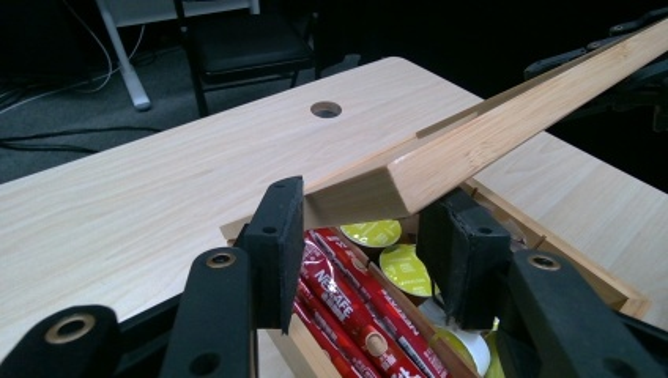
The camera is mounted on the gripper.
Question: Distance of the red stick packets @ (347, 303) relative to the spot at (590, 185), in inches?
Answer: 15.8

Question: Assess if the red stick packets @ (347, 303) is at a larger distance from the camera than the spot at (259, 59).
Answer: Nope

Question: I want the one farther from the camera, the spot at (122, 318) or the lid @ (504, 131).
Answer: spot at (122, 318)

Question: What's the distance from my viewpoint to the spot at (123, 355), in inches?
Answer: 2.4

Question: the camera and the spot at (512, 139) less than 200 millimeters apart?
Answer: Yep

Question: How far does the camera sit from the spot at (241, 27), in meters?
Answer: 1.264

